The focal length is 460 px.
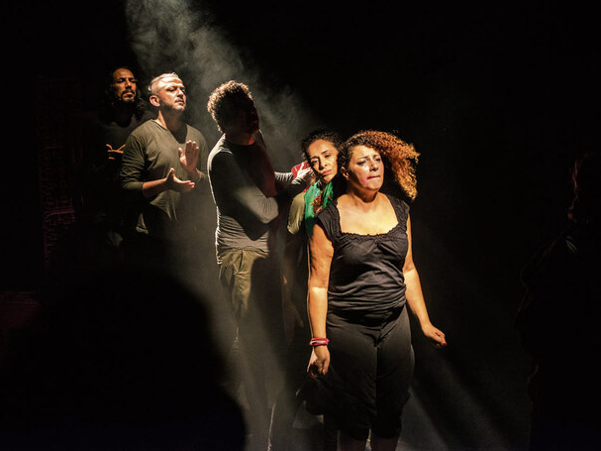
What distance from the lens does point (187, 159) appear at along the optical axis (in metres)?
3.06

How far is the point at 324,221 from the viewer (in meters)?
2.61

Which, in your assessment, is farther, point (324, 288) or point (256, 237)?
point (256, 237)

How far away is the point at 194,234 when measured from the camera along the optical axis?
3242 mm

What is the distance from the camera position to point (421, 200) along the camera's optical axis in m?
3.33

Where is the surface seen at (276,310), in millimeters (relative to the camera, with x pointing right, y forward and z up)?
(-164, 3180, -587)

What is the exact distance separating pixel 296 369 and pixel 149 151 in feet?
5.91

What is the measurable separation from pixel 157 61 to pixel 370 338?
2.33 m

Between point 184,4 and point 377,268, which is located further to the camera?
point 184,4

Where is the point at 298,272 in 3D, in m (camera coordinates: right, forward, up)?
(-0.01, 3.11, -0.31)

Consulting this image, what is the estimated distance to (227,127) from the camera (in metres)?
3.13

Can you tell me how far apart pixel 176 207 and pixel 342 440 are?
1.83m

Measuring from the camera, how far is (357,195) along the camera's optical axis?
2.69m

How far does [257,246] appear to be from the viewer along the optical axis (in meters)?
3.14

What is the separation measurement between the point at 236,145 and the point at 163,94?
629 mm

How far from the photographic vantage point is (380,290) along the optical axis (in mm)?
2646

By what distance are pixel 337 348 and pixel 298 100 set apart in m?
1.69

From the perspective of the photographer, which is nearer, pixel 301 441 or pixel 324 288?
pixel 324 288

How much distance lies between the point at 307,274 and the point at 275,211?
1.54 ft

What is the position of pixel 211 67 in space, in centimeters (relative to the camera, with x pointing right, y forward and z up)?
(-63, 323, 111)

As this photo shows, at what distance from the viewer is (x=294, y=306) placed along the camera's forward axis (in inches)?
124
